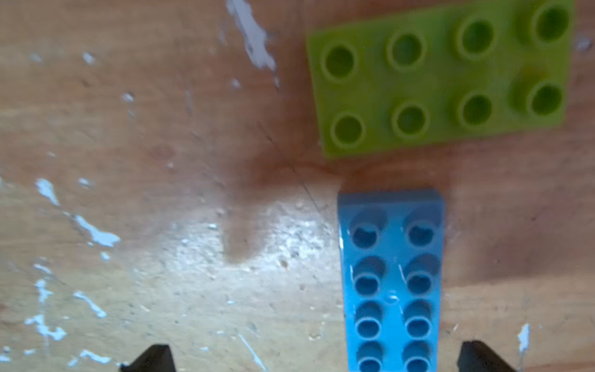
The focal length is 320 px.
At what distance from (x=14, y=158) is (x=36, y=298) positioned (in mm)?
58

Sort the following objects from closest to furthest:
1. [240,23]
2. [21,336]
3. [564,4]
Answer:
1. [564,4]
2. [240,23]
3. [21,336]

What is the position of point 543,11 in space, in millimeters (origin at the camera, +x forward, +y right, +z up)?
(70, 57, 38)

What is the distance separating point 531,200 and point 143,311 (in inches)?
5.81

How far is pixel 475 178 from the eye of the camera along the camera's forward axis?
0.321 feet

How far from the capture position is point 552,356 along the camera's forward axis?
0.118 metres

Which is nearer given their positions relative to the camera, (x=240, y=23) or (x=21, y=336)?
(x=240, y=23)

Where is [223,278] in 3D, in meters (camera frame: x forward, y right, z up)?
(0.124, -0.028, -0.032)

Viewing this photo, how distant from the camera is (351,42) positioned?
7.9 centimetres

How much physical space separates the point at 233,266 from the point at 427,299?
0.069 metres

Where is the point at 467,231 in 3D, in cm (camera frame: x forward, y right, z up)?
(10.5, 5.7, -1.4)

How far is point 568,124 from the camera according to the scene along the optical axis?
3.48 inches

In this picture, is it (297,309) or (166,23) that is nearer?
(166,23)

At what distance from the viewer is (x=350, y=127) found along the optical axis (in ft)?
0.281

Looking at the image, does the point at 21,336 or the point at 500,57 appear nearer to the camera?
the point at 500,57

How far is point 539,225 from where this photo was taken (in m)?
0.100

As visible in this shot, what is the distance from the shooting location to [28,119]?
0.110 m

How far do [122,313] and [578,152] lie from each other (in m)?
0.171

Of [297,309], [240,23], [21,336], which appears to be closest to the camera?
[240,23]

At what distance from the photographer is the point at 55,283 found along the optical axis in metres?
0.135

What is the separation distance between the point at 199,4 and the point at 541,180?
113 mm

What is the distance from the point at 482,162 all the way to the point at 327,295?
69 mm

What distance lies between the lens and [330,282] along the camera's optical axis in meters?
0.118
